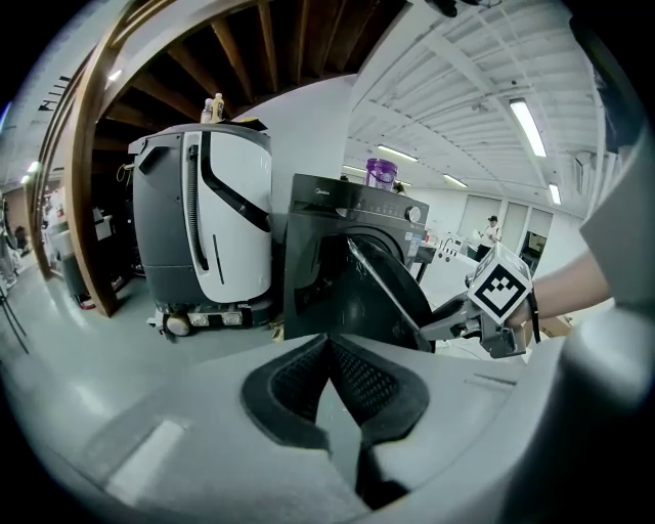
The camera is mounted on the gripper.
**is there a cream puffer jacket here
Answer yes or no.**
no

**Please report the distance between the lens and the grey-and-white machine.**
about 0.52 metres

**Find the dark front-loading washing machine. Give the pixel, then the depth in m.**
[352, 210], 0.53 metres

